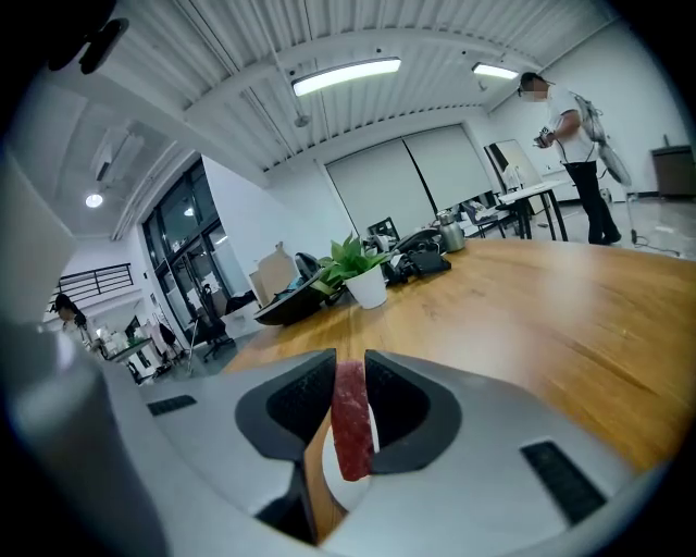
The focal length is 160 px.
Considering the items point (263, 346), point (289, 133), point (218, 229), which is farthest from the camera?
point (218, 229)

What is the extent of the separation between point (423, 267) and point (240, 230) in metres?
3.728

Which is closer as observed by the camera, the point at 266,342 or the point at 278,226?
the point at 266,342

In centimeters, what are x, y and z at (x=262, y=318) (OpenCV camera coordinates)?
(-32.7, 16.2, 55.0)

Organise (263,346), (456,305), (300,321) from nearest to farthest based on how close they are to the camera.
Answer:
(456,305)
(263,346)
(300,321)

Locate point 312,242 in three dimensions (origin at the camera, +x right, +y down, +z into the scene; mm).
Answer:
(-758, -622, 3096)

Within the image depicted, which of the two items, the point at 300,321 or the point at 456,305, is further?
the point at 300,321

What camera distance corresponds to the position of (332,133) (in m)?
2.505

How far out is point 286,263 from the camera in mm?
3018

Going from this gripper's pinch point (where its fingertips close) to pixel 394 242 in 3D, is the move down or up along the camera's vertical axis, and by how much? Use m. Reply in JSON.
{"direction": "up", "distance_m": 0.174}

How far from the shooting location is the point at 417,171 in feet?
9.662

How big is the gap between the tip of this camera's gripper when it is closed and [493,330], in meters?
0.207

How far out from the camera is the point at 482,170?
9.248ft

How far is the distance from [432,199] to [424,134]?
1491mm

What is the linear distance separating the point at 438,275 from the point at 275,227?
327.1 cm

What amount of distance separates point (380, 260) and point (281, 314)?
39.3 cm

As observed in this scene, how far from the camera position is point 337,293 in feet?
1.985

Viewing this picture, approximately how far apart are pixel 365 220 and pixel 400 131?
2.024 meters

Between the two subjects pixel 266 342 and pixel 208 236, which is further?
pixel 208 236

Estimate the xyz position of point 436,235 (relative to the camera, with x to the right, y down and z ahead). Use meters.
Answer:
(0.333, -0.152, 0.597)

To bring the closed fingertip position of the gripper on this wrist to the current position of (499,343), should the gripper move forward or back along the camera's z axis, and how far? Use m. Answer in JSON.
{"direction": "forward", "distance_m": 0.044}

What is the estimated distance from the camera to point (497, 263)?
0.312 meters

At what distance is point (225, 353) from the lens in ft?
7.889

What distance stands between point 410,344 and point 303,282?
49.1 centimetres

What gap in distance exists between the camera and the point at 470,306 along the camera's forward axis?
0.797 feet

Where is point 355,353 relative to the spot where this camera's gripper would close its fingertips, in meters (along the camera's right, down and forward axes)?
(0.013, 0.088, 0.171)

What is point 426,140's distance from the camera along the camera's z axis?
9.040 ft
